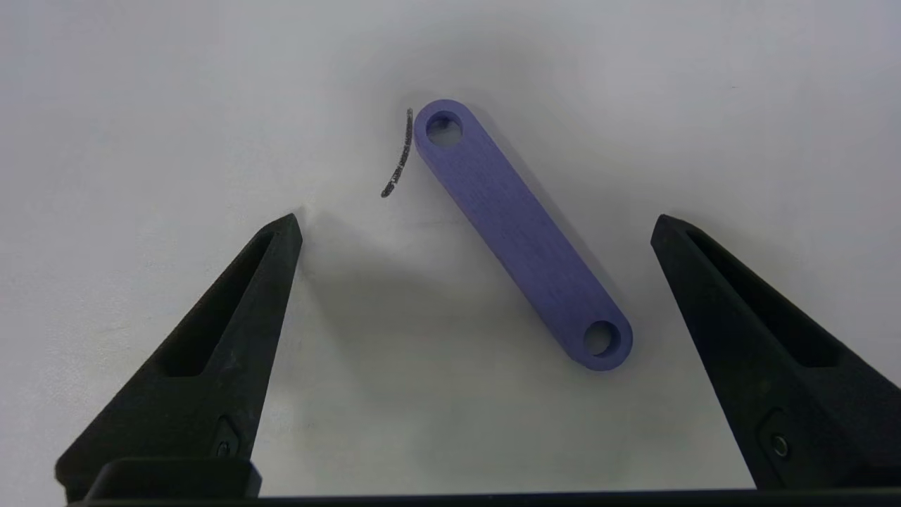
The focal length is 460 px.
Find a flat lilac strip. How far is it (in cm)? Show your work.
Position in the image: (520, 232)
Edges: (425, 105), (618, 365)
Apparent size = sqrt((618 - 425)^2 + (365 - 105)^2) = 324 px
Real size ≈ 8.8 cm
Distance from the camera = focal length * real size / apparent size = 460 * 8.8 / 324 = 12.5 cm
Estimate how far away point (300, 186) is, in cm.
13.3
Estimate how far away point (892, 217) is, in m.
0.138
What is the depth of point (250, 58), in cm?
13.5
